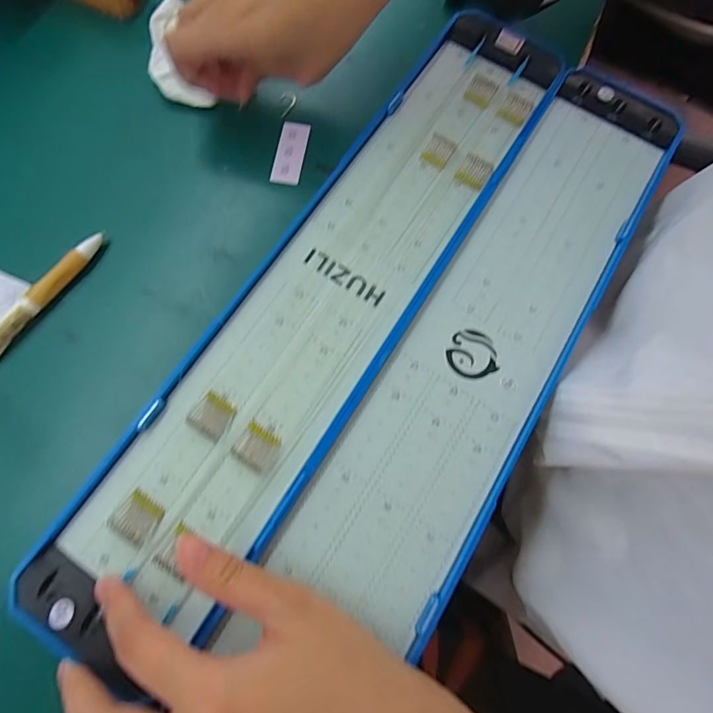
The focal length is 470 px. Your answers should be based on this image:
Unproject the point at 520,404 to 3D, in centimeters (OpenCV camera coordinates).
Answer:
(9.0, 2.5, 26.4)

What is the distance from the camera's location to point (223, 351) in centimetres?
26.0

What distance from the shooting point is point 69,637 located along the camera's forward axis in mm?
219

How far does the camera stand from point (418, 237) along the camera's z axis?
0.938 feet

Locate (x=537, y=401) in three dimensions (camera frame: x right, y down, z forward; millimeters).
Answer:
(100, 23, 265)

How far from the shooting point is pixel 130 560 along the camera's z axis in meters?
0.232

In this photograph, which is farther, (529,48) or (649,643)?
(529,48)

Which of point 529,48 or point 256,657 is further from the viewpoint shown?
point 529,48

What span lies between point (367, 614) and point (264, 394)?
0.386 ft

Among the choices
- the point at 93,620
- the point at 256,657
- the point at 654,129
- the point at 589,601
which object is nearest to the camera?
the point at 256,657

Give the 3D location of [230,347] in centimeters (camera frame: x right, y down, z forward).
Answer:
(-7.2, -0.6, 26.1)

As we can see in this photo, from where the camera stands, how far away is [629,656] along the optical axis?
0.239 meters

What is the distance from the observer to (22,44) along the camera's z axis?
0.311 m

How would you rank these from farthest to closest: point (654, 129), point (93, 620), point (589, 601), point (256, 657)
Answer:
point (654, 129) > point (589, 601) > point (93, 620) > point (256, 657)

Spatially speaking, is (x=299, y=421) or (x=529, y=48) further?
(x=529, y=48)

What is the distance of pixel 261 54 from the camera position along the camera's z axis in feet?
0.814

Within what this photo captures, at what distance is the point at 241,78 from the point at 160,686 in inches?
12.16

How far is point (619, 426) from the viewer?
0.757ft

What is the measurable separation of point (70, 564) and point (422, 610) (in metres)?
0.171

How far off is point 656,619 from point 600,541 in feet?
0.146

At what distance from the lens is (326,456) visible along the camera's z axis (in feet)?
0.823

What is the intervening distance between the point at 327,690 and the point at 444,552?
0.082m

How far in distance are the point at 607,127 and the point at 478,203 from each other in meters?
0.117
